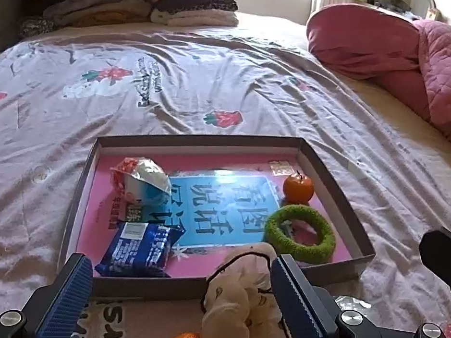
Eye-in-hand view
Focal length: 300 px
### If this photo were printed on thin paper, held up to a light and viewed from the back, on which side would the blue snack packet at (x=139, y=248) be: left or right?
right

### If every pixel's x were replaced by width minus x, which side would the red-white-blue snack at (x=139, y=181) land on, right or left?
right

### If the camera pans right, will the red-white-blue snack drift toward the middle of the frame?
no

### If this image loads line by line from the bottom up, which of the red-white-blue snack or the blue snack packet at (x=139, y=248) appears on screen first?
the blue snack packet

